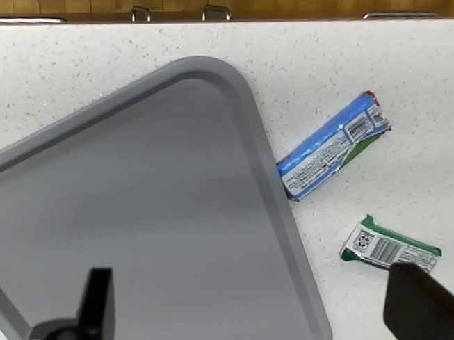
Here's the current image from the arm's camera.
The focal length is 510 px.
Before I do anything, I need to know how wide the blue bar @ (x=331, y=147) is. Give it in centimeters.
My estimate is 5 centimeters.

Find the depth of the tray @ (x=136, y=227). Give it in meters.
Around 0.49 meters.

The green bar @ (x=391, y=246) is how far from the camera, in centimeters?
About 55 centimeters from the camera.

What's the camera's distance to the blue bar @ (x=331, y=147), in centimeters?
It's roughly 48 centimeters from the lens.

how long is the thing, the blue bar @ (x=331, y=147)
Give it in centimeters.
That's around 12 centimeters.

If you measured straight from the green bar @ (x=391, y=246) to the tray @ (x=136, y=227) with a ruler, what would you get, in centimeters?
About 28 centimeters.

